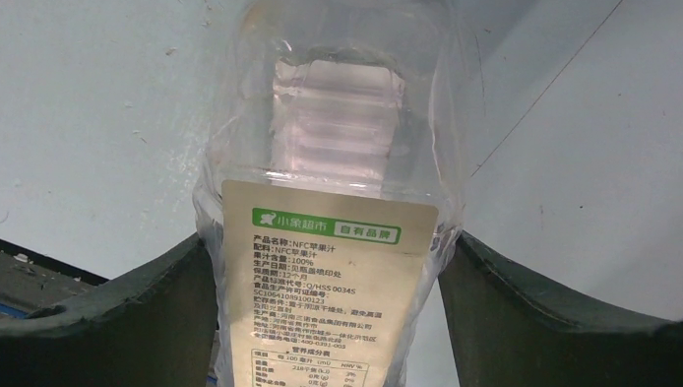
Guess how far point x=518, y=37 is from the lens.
It's 15.1 centimetres away.

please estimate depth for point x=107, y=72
Point x=107, y=72 sits about 16.9 centimetres away.

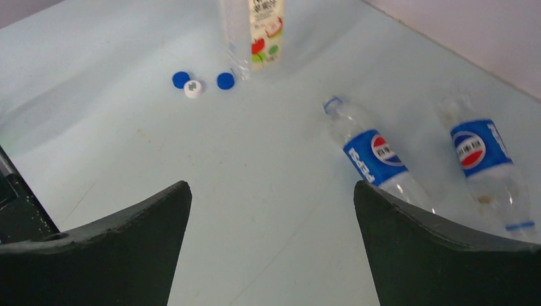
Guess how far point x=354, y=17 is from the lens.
It's 58.5 centimetres away.

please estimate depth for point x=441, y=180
Point x=441, y=180 sits about 41.6 centimetres away.

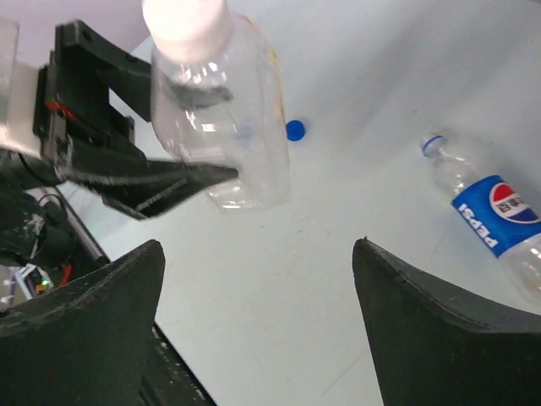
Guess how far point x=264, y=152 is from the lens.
It's 25.9 centimetres away.

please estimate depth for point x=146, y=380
Point x=146, y=380 sits about 45.0 centimetres away.

